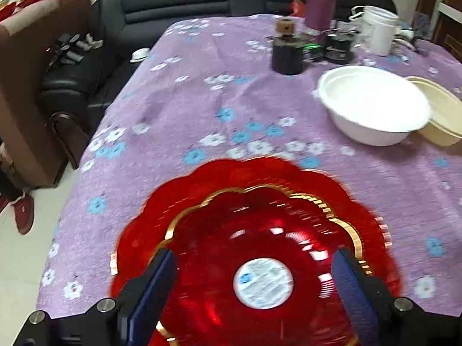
Q1. Which is nearer to us in this shot, the large white bowl at column 373, row 105 or the sticker at column 264, row 282?
A1. sticker

Q2. Jaw opening for the sticker at column 264, row 282, in mm? Digits only.
A2. 48

Q3. I want to know how far the large white bowl at column 373, row 105 is from the sticker at column 264, row 282. Use mm. Digits only.
A3. 298

